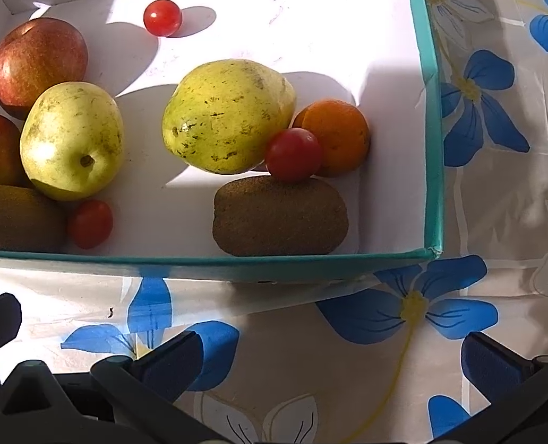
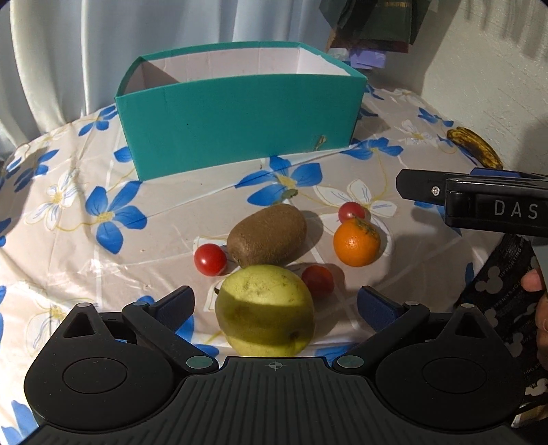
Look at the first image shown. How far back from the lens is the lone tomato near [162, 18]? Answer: 22.1 centimeters
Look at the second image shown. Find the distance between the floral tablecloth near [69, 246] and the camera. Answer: 20.4 centimeters
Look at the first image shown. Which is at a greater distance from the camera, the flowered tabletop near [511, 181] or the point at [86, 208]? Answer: the flowered tabletop near [511, 181]
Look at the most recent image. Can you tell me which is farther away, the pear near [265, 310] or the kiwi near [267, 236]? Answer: the kiwi
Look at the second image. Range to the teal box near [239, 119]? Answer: 25.5 centimeters
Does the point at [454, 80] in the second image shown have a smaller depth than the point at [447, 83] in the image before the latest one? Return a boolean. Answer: false
